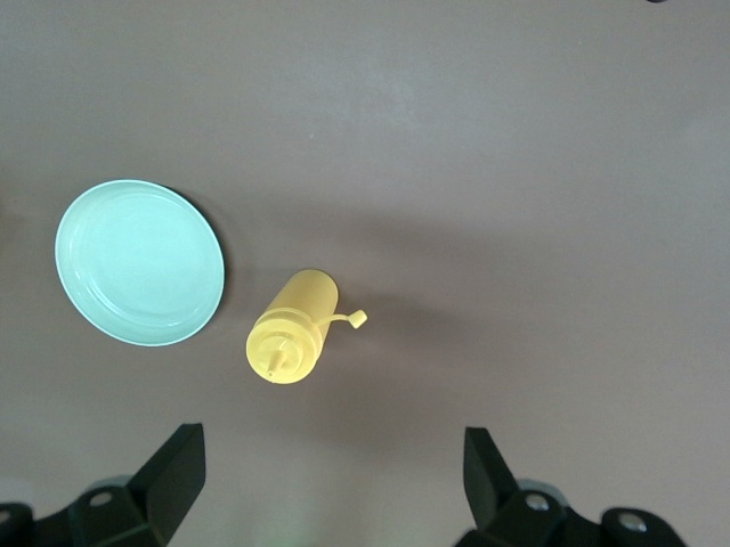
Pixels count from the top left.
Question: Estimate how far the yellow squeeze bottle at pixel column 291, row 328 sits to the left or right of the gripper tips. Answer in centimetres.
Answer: left by 5.1 cm

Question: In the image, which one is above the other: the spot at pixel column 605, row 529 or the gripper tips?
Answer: the gripper tips

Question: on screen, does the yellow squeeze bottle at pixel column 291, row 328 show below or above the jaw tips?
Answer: above

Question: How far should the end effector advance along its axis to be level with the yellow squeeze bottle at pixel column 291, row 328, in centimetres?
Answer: roughly 20.9 cm

